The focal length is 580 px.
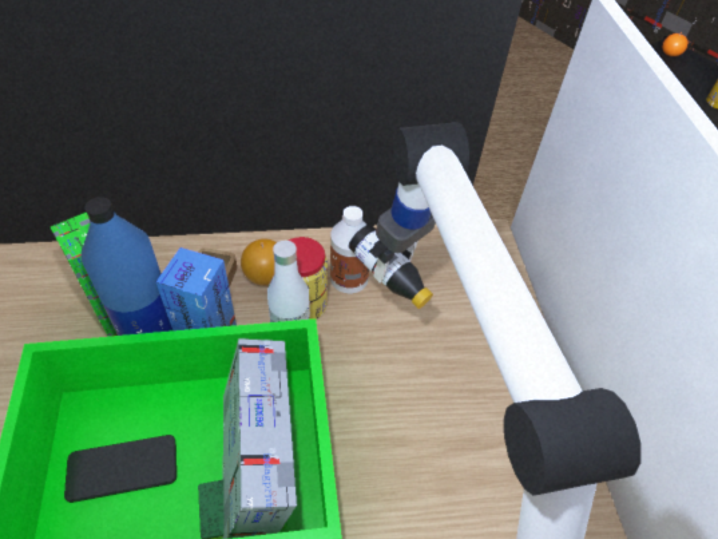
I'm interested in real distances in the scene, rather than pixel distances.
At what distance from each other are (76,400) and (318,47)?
73.0cm

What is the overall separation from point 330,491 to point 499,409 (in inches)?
12.86

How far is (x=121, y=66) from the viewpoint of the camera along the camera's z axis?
1.056 m

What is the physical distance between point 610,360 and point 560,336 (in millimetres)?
153

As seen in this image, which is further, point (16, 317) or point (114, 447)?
point (16, 317)

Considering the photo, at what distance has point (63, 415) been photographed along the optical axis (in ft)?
2.752

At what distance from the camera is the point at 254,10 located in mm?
1009

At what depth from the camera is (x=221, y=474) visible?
79.6 centimetres

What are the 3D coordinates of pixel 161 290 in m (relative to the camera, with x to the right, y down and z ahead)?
(-0.268, 0.029, 0.782)

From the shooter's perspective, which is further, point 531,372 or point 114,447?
point 114,447

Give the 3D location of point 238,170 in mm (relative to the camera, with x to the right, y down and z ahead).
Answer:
(-263, -216, 1271)

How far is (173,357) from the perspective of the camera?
831mm

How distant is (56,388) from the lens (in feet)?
2.758

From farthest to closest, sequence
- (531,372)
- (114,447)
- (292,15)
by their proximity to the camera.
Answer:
1. (292,15)
2. (114,447)
3. (531,372)

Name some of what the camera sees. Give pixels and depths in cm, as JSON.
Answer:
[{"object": "box", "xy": [257, 442], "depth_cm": 66.2}, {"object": "bottle", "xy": [342, 258], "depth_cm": 94.8}, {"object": "phone", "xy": [121, 468], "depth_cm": 78.5}]

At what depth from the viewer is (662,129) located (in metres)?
0.698

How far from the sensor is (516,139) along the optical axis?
9.118 feet

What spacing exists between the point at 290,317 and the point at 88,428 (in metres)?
0.335
